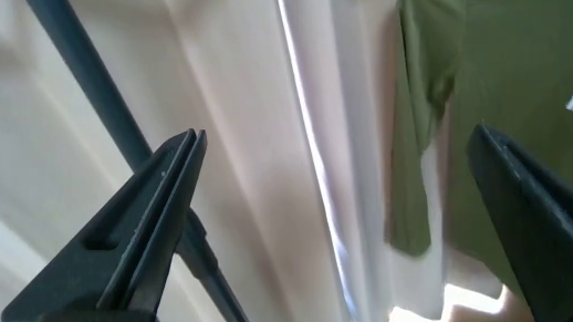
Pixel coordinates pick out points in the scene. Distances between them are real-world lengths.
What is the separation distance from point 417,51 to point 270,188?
0.30m

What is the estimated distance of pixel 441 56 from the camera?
39.6cm

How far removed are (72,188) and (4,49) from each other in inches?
7.14

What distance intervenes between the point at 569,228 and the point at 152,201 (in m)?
0.12

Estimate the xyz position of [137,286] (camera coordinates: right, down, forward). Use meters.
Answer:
(-0.039, 0.033, 0.096)

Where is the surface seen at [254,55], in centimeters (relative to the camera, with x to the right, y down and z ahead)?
(-3.5, -12.2, 41.5)

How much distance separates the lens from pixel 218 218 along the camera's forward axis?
0.59m

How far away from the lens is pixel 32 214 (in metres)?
0.46

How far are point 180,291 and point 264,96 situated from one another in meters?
0.45

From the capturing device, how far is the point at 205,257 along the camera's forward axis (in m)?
0.34

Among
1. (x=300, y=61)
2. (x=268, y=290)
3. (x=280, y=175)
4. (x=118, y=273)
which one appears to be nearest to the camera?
(x=118, y=273)

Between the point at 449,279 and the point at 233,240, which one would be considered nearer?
the point at 233,240

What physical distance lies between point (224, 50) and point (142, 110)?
119mm

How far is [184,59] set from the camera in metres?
0.45

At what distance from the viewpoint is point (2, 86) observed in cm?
39.1

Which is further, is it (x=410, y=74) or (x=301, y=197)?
(x=301, y=197)

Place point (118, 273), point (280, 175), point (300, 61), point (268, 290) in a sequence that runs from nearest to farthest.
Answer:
point (118, 273), point (300, 61), point (280, 175), point (268, 290)

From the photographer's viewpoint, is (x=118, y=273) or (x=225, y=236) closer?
(x=118, y=273)

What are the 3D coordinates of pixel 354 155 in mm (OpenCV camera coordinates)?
(95, -8, 495)

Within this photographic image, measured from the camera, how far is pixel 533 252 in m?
0.11

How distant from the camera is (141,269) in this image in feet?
0.32

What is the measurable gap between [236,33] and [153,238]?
340 mm

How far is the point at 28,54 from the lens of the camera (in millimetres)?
393
